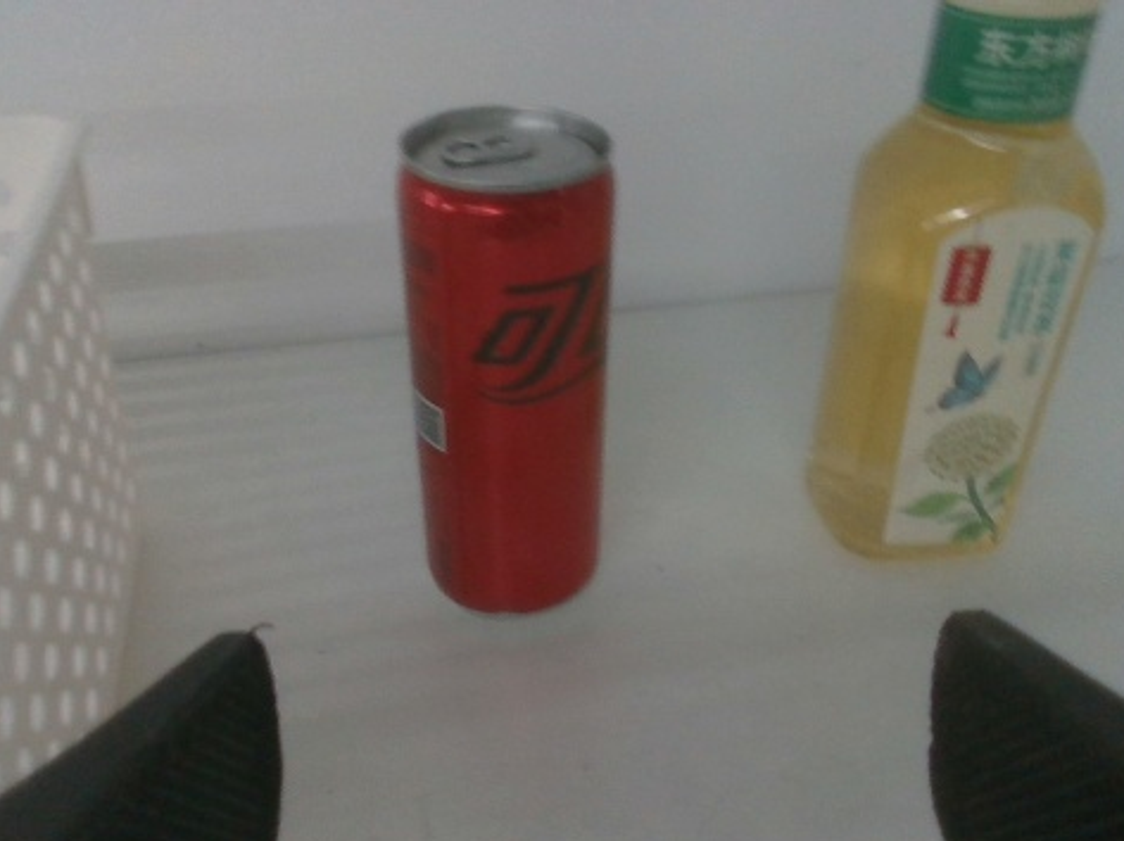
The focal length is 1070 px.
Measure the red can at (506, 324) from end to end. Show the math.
Actual size ≈ 14.6 cm
Edges: (506, 108), (506, 611)
Size in the image = 611 − 108 = 503 px
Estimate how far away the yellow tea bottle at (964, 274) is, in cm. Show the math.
Actual size ≈ 6.4 cm
Edges: (846, 254), (1080, 294)
Size in the image = √((1080 − 846)² + (294 − 254)²) = 237 px
Distance = focal length × actual size ÷ size in the image = 1070 × 6.4 ÷ 237 = 28.9 cm
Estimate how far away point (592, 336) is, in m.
0.282
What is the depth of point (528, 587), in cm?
32.4
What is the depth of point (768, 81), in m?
0.446
